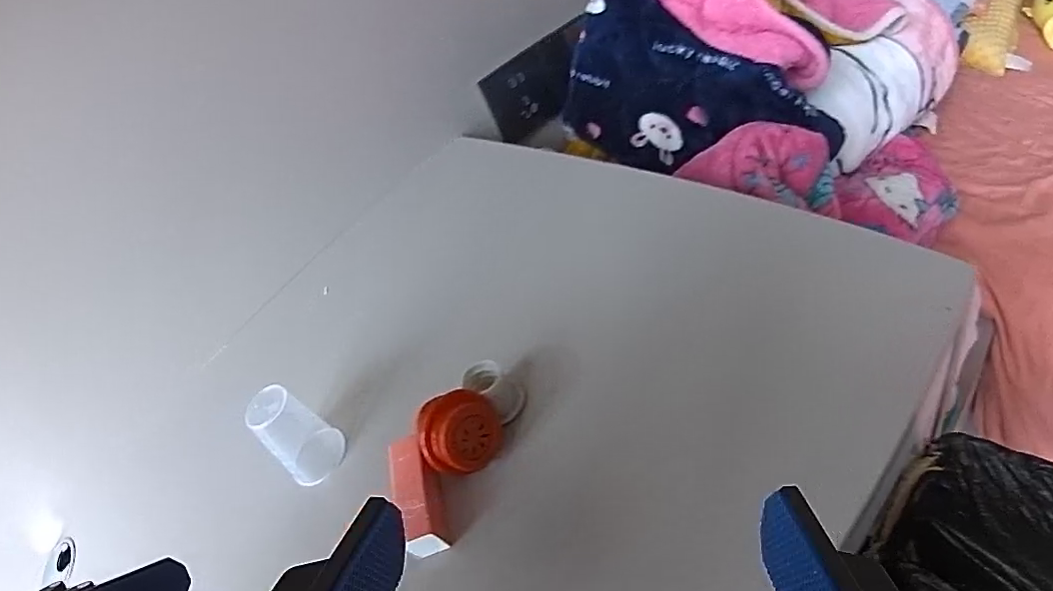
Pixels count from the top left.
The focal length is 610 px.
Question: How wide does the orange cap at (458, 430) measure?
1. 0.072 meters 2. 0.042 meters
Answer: 2.

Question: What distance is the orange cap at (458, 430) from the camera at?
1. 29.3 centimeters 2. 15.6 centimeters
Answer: 1.

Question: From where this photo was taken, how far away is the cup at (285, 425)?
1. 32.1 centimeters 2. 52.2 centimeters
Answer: 1.

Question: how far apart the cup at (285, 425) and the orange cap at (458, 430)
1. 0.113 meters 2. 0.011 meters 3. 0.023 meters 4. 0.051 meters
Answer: 1.

